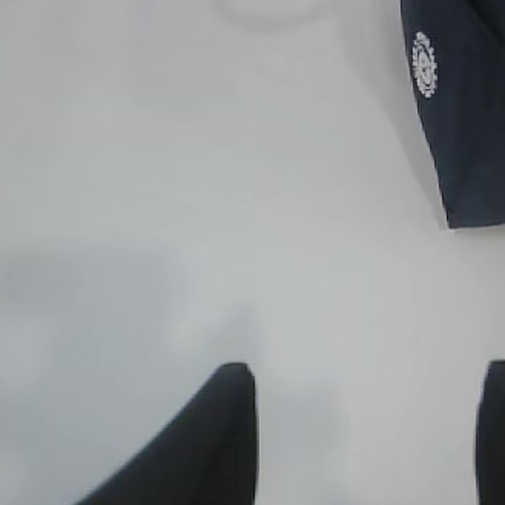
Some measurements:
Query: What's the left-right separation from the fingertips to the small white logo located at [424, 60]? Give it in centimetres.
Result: 3.3 centimetres right
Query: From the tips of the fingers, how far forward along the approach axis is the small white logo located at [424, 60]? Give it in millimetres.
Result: 304 millimetres
